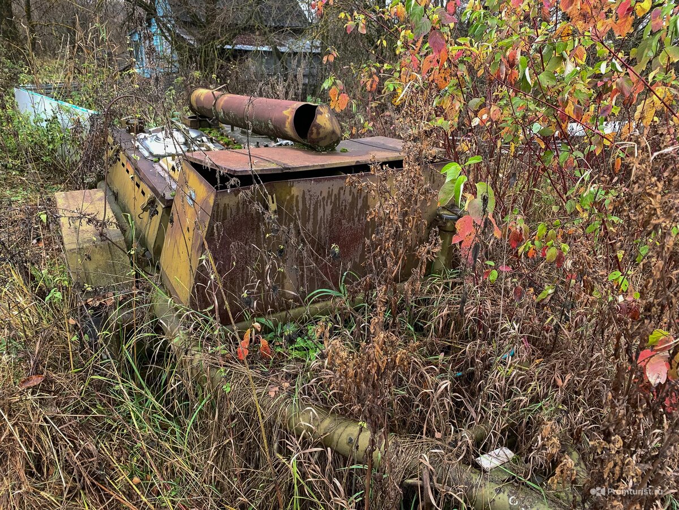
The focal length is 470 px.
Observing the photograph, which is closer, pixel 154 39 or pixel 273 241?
pixel 273 241

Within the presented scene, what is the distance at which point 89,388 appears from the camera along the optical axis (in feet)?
7.37

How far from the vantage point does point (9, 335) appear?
8.11 ft

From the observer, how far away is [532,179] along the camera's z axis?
3525 mm

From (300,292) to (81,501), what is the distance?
1.25 metres

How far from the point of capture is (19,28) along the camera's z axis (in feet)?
26.8

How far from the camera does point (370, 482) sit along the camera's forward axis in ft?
5.66

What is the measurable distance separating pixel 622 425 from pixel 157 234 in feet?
7.61

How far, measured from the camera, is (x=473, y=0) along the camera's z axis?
271 cm

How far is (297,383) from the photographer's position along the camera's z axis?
1999 millimetres

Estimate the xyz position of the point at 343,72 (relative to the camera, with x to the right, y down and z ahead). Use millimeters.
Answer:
(64, -3186, 8156)

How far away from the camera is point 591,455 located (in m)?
1.73

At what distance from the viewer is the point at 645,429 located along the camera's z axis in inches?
66.6

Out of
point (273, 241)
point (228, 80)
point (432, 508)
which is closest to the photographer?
point (432, 508)

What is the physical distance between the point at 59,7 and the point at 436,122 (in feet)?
34.3

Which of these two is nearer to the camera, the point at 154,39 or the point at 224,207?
the point at 224,207

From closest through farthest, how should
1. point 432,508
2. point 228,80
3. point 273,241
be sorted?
1. point 432,508
2. point 273,241
3. point 228,80

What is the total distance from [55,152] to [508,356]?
17.2 ft

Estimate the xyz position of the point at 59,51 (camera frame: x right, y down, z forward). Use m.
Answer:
(-4.11, -2.97, 6.84)

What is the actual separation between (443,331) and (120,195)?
245 cm

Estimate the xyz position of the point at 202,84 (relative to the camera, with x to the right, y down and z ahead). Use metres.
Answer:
(-2.44, -3.04, 8.34)

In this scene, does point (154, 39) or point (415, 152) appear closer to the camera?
point (415, 152)

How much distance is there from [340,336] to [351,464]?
563mm
